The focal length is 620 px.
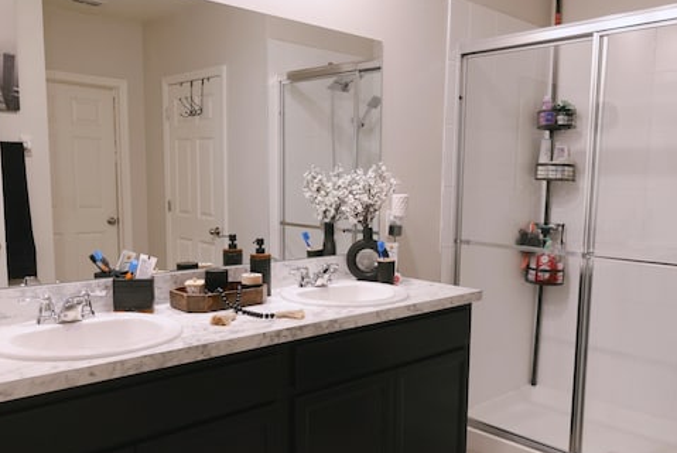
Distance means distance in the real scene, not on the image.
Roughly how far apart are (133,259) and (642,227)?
245cm

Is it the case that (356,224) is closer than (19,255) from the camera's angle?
No

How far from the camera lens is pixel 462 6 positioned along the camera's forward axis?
10.1ft

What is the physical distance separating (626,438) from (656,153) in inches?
56.4

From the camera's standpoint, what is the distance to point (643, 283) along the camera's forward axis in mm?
3130

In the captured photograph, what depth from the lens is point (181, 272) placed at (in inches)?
85.1

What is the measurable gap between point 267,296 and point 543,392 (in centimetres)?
203

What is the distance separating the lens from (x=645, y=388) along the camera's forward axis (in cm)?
315

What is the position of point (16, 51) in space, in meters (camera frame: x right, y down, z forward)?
(-0.90, -0.49, 1.82)

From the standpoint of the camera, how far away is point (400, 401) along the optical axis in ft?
6.96

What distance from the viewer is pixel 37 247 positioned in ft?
6.15

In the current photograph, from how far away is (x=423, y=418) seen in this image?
2.21 m

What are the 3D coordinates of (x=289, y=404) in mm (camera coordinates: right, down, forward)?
(-143, 514, 1797)

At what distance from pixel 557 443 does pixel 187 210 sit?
2029 millimetres

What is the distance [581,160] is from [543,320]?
3.09 ft

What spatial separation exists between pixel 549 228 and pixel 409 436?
1693mm

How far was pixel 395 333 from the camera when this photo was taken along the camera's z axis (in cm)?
208

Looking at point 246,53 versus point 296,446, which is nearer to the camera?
point 296,446

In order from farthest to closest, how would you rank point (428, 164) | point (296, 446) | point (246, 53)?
point (428, 164) > point (246, 53) > point (296, 446)

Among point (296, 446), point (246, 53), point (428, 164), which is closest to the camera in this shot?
point (296, 446)

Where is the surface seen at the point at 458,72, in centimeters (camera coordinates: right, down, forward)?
(59, -75, 305)

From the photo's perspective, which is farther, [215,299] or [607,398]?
[607,398]

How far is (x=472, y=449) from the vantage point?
299 cm
